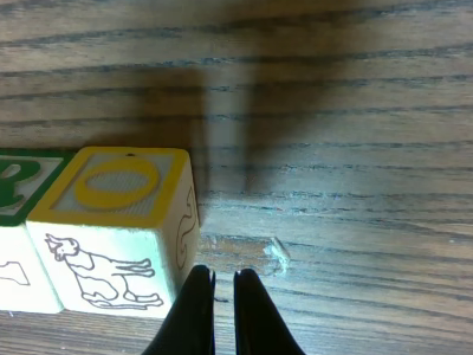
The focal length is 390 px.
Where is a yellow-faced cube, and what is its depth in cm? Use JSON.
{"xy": [114, 223], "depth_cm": 8.1}
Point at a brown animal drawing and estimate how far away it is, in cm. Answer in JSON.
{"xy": [101, 271], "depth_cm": 8.7}
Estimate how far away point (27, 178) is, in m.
0.096
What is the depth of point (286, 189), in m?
0.105
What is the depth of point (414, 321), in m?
0.128
